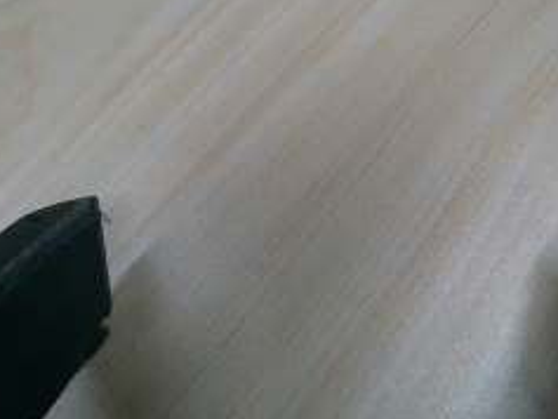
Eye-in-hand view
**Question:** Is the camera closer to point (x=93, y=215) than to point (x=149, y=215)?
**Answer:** yes

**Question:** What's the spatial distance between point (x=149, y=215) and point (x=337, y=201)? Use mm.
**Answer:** 42

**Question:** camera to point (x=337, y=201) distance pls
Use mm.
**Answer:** 113

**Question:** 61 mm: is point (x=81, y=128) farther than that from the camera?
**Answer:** yes

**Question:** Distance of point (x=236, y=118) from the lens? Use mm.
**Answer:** 123

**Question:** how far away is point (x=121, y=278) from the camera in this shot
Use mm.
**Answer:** 109

